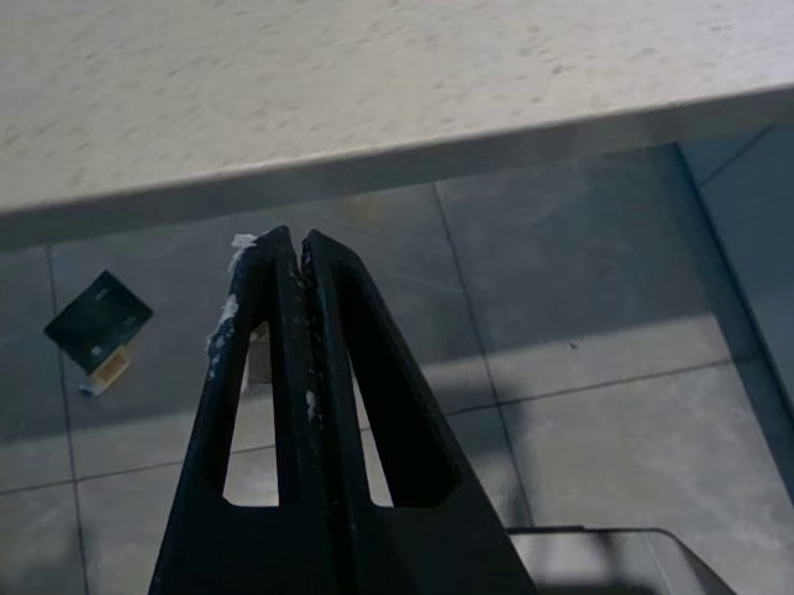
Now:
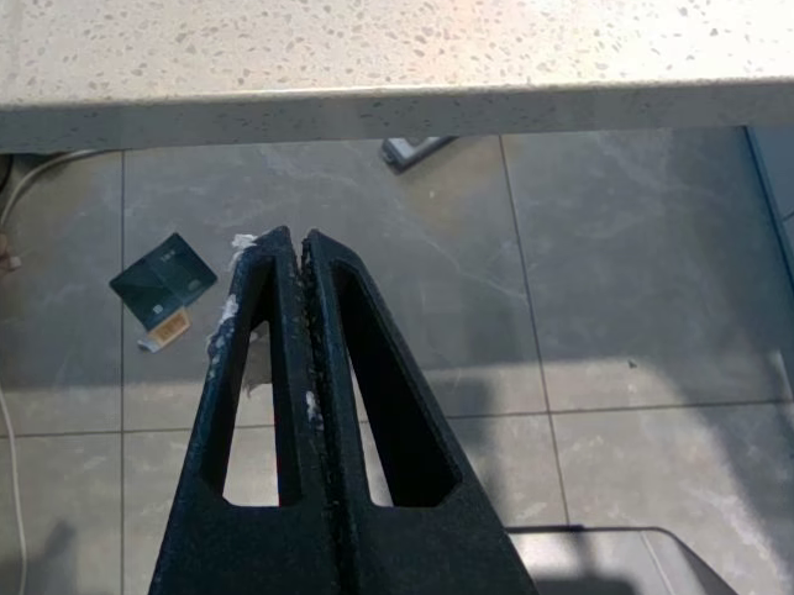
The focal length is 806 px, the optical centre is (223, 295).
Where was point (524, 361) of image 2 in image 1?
[467, 355]
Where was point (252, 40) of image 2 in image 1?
[87, 134]
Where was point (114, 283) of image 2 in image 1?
[49, 329]
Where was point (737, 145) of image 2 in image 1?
hidden
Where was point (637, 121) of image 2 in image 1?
[500, 165]
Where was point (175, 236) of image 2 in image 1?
[105, 274]
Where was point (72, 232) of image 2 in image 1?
[0, 282]
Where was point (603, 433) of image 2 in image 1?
[553, 418]
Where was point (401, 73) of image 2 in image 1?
[246, 151]
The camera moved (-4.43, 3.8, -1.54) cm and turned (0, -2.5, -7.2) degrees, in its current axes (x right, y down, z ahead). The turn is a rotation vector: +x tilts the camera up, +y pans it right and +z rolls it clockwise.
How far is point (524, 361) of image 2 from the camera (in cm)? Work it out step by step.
Match in image 1: (467, 355)
Lens distortion: small
Without the rotation = (467, 355) rotated by (0, 2.5, 7.2) degrees = (496, 389)
Disparity in x = 496 - 524 = -28 px
Pixels from centre = 496 - 223 = 273 px
Depth = (focal length * move right - pixels from centre * move ahead) / disparity = (806 * (-4.43) - 273 * (-1.54)) / (-28) = (-3570.58 - (-420.42)) / (-28) = -3150.16 / (-28) = 112.5 cm
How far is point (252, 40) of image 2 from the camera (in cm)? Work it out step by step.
Match in image 1: (87, 134)
Lens distortion: small
Without the rotation = (87, 134) rotated by (0, 2.5, 7.2) degrees = (144, 121)
Disparity in x = 144 - 252 = -108 px
Pixels from centre = 144 - 223 = -79 px
Depth = (focal length * move right - pixels from centre * move ahead) / disparity = (806 * (-4.43) - (-79) * (-1.54)) / (-108) = (-3570.58 - 121.66) / (-108) = -3692.24 / (-108) = 34.2 cm
